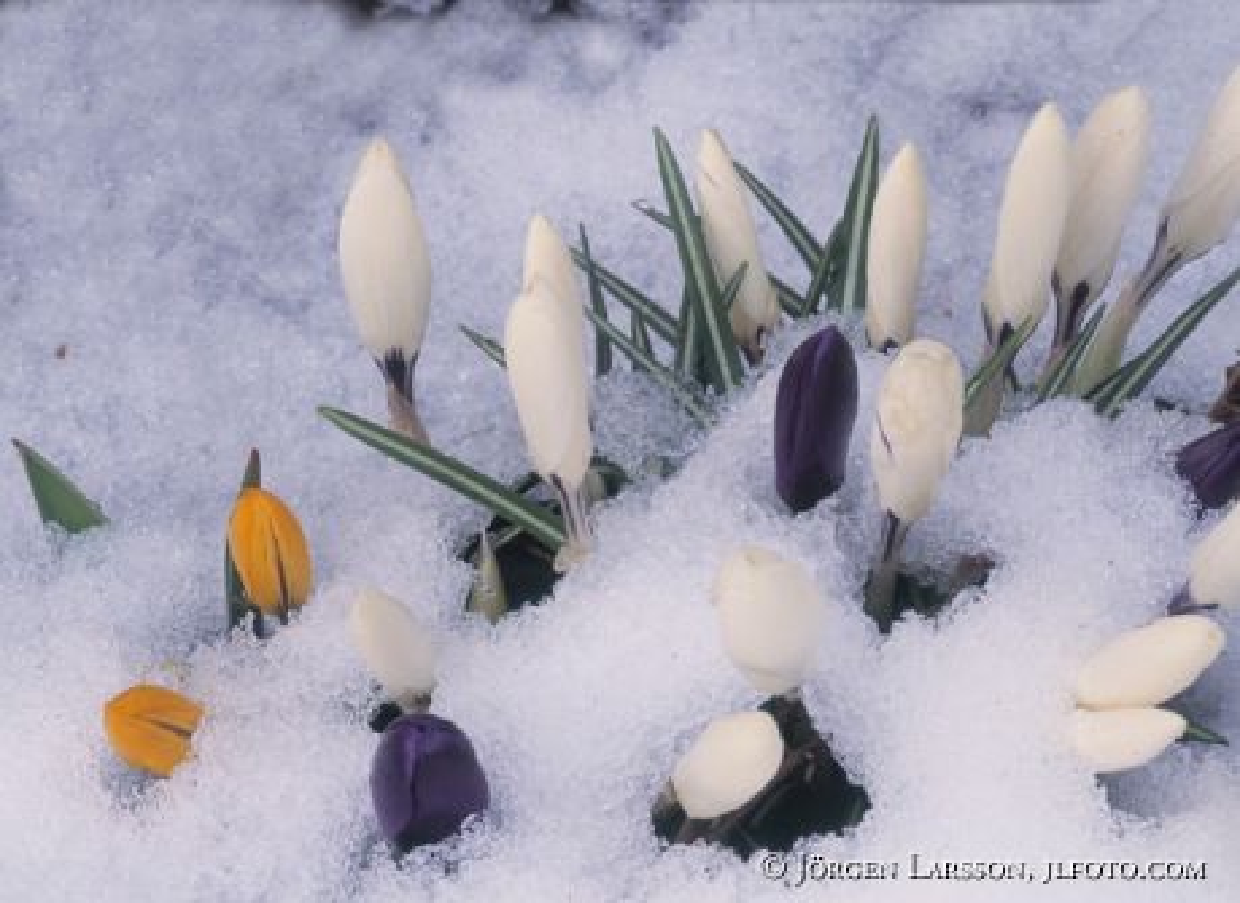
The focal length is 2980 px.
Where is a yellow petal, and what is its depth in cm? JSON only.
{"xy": [270, 553], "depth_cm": 59.0}
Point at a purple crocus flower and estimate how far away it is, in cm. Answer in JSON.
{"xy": [815, 419], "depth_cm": 56.1}
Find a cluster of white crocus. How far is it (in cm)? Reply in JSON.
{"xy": [553, 378], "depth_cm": 54.9}
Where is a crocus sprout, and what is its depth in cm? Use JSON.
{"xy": [386, 276], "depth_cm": 57.3}
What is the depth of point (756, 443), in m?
0.622
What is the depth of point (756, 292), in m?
0.625
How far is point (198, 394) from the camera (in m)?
0.789
